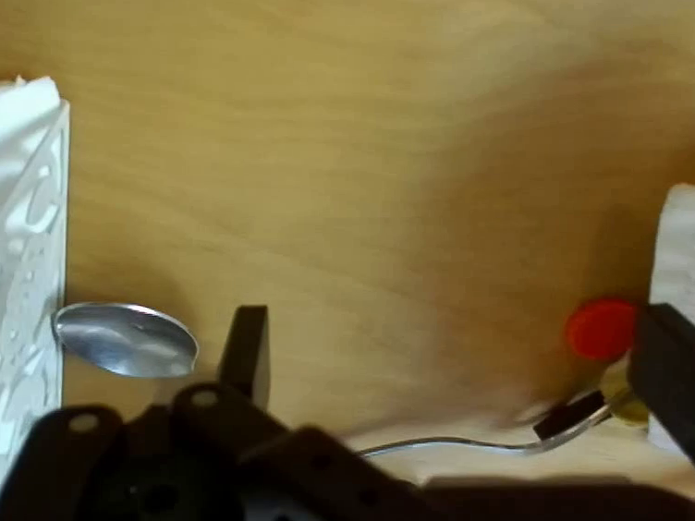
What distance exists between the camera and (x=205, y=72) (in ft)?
0.718

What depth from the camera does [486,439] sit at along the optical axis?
0.348m

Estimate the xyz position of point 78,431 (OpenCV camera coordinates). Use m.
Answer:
(-0.041, 0.026, 0.104)

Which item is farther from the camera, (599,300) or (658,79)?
(599,300)

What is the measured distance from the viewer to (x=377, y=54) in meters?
0.218

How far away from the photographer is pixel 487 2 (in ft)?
0.692

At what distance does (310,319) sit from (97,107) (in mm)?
121

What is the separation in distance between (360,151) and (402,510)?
0.172 metres

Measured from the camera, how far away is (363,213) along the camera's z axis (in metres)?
0.257

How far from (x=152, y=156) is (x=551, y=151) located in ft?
0.468

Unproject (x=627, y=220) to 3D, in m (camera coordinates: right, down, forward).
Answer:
(0.110, -0.016, 0.269)

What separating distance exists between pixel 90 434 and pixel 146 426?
0.043ft

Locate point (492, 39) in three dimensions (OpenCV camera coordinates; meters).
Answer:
(0.046, -0.071, 0.218)

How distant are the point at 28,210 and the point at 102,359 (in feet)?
0.277

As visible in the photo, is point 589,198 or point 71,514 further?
point 589,198

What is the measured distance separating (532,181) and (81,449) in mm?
197

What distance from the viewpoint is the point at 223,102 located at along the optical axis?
22.5 centimetres

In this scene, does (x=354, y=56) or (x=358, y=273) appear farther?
(x=358, y=273)

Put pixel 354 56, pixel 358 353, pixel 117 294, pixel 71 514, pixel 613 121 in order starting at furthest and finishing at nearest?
pixel 358 353 → pixel 117 294 → pixel 613 121 → pixel 354 56 → pixel 71 514

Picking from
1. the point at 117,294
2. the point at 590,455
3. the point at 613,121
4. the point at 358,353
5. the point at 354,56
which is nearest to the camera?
the point at 354,56

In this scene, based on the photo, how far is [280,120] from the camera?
230 millimetres

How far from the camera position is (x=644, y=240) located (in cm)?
27.6

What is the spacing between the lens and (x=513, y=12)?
0.214 meters
